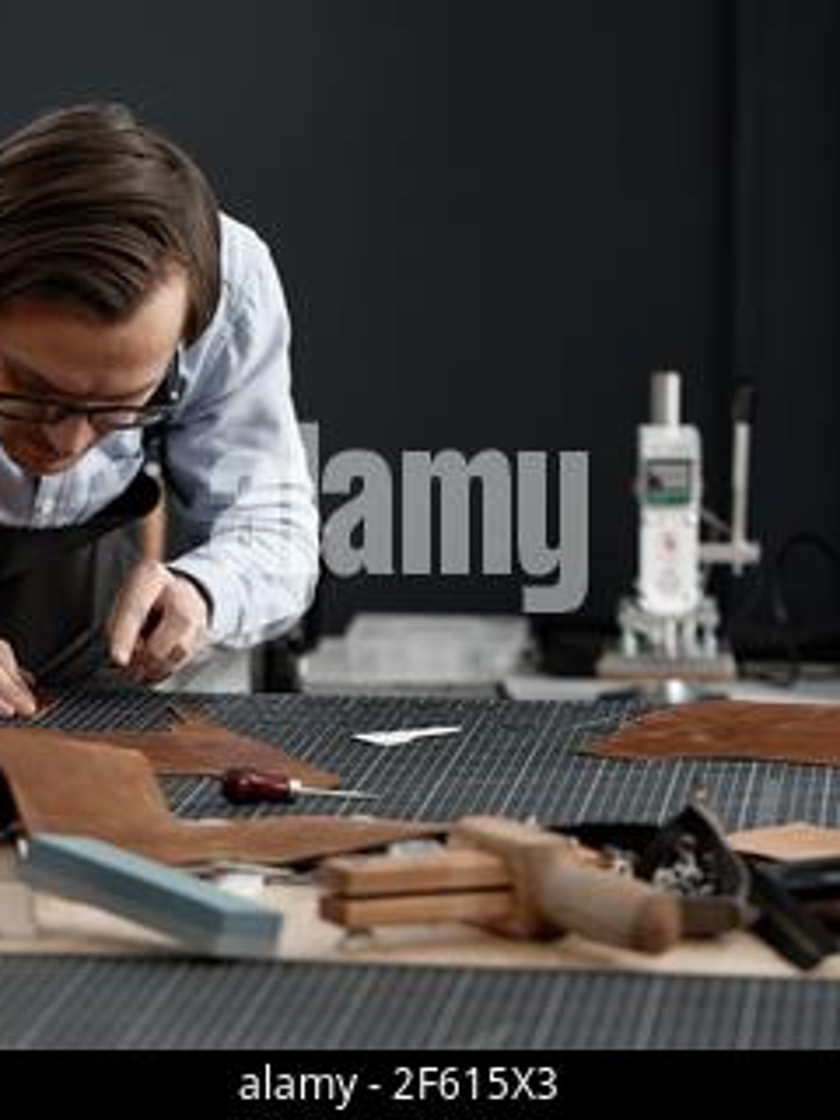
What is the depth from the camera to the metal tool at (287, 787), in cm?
274.0
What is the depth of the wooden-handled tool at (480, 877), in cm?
220.3
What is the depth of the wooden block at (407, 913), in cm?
220.5
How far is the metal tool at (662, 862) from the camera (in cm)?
231.1
